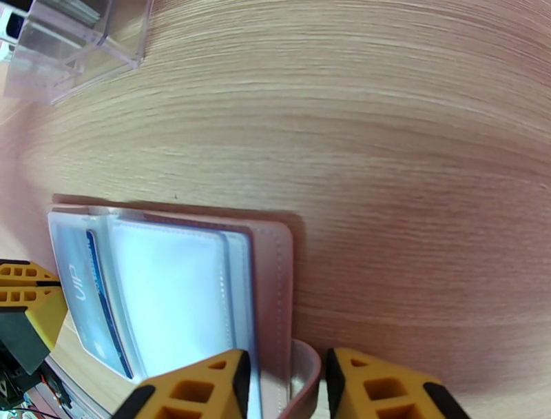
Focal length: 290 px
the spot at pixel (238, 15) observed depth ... 0.078 meters
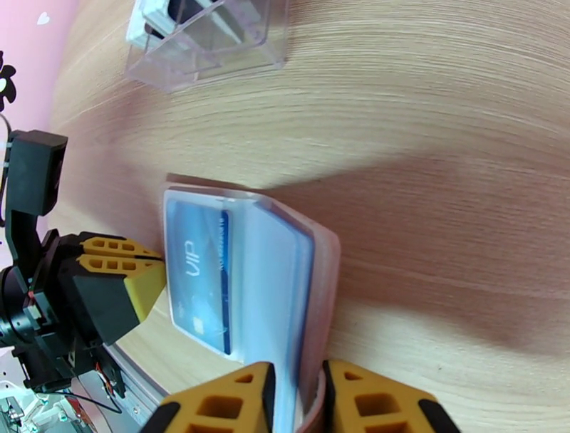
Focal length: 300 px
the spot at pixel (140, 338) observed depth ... 0.248 meters
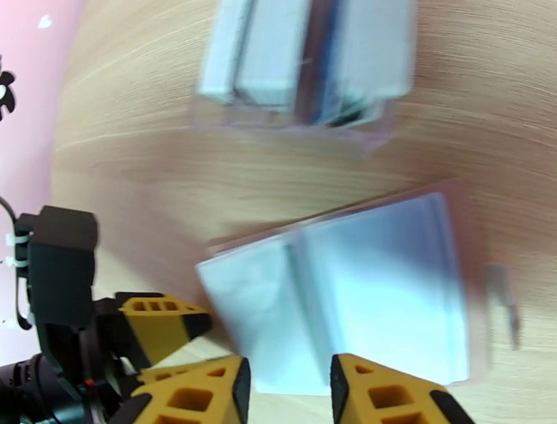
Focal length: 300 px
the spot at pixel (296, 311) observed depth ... 0.157 meters
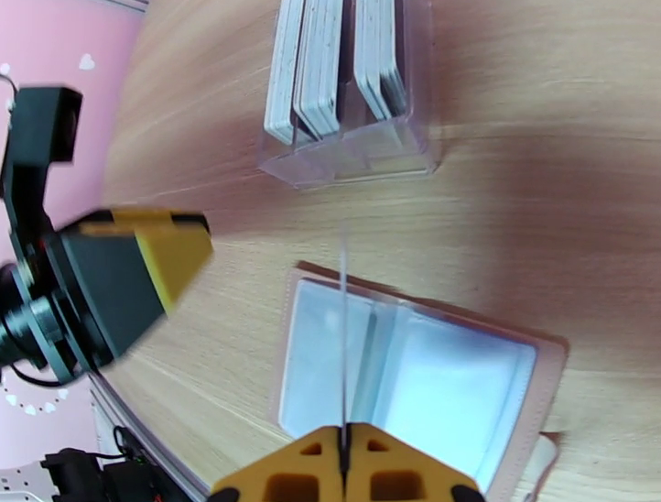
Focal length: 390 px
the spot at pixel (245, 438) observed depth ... 0.262 meters
